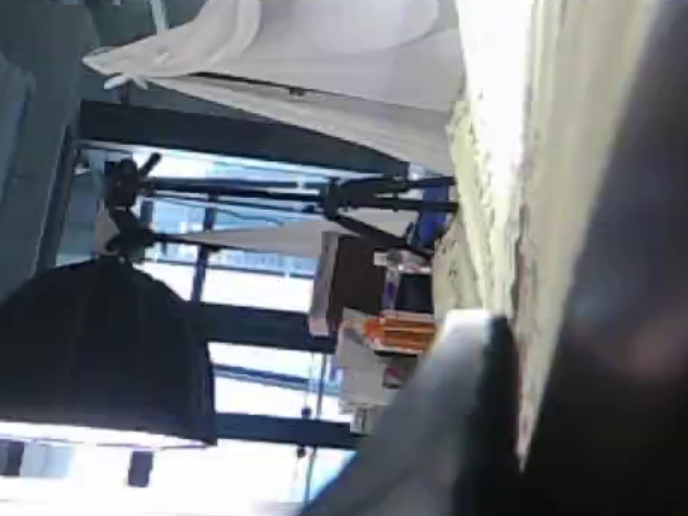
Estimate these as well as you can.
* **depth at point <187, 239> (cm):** 476
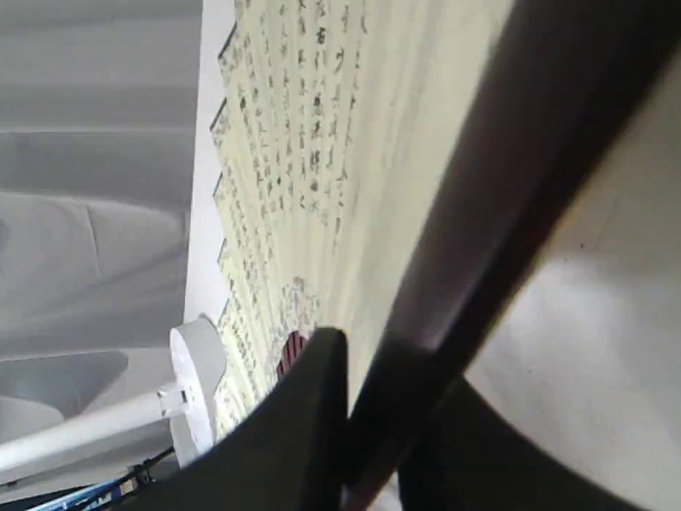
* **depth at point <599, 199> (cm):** 15
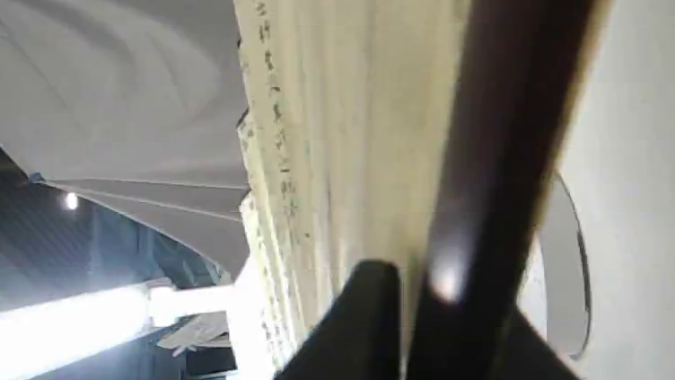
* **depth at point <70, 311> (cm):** 53
